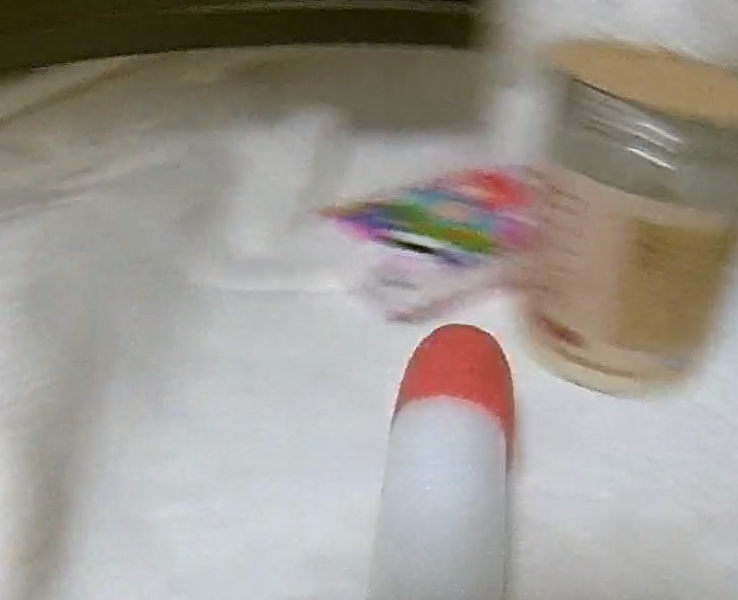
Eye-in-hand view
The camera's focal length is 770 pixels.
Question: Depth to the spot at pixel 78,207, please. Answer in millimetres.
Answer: 300

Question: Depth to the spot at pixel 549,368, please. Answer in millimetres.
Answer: 266

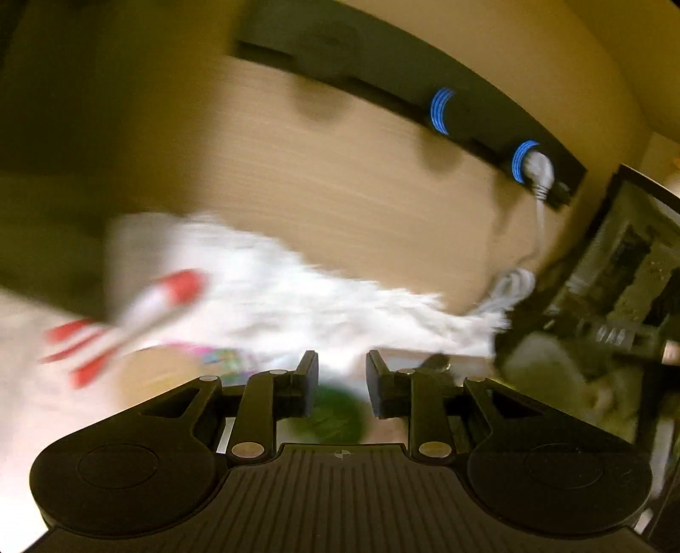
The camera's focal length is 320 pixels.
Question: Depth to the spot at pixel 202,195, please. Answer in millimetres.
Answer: 297

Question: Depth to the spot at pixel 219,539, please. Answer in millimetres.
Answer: 35

